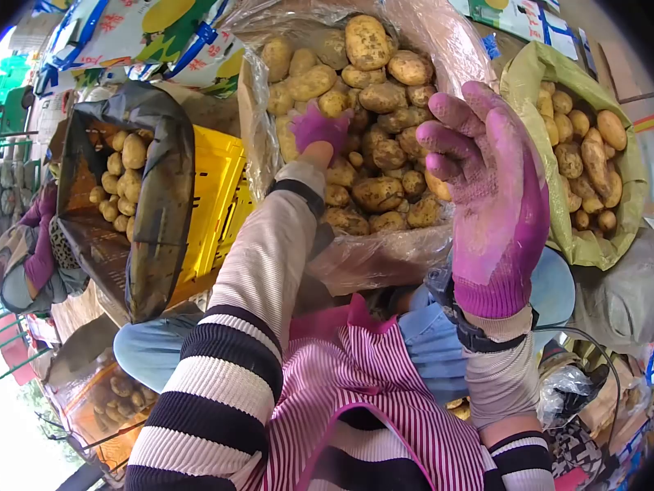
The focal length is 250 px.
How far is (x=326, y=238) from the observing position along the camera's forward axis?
1.237 feet

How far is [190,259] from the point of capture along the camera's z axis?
1.673 ft

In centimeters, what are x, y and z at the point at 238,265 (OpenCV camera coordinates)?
(-8.4, 1.8, 22.9)

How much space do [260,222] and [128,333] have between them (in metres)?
0.376

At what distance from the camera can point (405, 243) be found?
1.259 ft

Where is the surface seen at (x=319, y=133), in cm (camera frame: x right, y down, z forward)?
(-1.1, -19.0, 39.7)

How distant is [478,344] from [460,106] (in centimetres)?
17.7

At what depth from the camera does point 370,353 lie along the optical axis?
0.351 m

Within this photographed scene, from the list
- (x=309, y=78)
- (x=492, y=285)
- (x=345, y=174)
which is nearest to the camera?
(x=492, y=285)

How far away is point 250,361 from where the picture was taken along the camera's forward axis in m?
0.171

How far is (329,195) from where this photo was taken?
0.500m

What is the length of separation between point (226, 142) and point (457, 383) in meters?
0.567

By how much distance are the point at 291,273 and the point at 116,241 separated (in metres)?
0.636

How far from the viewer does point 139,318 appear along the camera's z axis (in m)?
0.373

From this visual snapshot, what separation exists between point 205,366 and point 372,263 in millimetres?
329

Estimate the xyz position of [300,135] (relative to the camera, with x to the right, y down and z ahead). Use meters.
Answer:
(-0.045, -0.198, 0.418)

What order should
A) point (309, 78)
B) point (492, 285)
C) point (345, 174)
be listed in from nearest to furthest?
point (492, 285)
point (309, 78)
point (345, 174)

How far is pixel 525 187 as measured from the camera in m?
0.096

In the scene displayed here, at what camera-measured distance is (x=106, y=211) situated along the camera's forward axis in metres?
0.535

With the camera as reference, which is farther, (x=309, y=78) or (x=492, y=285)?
(x=309, y=78)

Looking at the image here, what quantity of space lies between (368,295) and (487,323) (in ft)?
1.558
